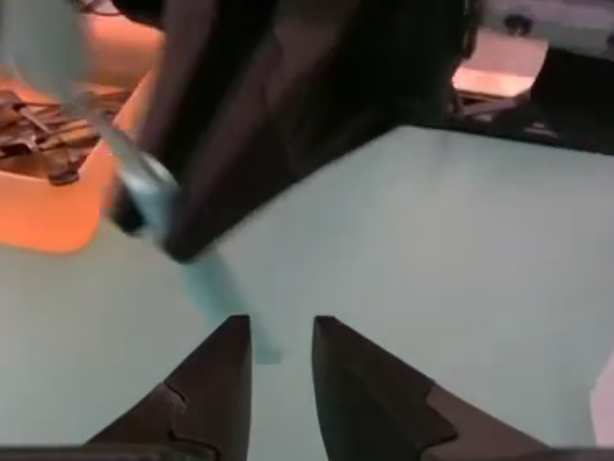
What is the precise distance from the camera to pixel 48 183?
285mm

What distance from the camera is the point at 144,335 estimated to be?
295mm

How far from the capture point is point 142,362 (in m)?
0.282

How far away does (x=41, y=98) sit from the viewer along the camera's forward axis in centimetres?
46.8

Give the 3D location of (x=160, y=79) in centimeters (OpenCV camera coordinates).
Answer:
(-3.6, -3.7, 12.6)

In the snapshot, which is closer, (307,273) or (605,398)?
(605,398)

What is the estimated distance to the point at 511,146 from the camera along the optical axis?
522mm

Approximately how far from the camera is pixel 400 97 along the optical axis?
13.8 cm

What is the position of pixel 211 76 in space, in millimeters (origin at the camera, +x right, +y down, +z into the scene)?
(-25, -39, 134)

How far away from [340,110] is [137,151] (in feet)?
0.164

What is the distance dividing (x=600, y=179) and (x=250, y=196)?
0.463 metres

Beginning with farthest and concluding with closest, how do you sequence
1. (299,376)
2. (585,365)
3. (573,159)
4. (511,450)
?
1. (573,159)
2. (585,365)
3. (299,376)
4. (511,450)

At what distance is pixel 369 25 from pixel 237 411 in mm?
87

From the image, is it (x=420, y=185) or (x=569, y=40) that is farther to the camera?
(x=420, y=185)

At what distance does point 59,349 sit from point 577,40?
27.2cm

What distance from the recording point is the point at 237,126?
11.5cm

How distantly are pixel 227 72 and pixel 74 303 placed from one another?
22.0cm

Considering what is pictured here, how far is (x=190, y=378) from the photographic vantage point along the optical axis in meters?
0.074

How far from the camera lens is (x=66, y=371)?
0.268 meters

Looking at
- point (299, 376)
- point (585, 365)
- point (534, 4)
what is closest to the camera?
point (534, 4)

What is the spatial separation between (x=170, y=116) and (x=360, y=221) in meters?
0.292

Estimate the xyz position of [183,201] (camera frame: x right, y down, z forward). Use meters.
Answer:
(-0.028, -0.006, 0.117)

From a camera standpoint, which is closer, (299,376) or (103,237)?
(299,376)
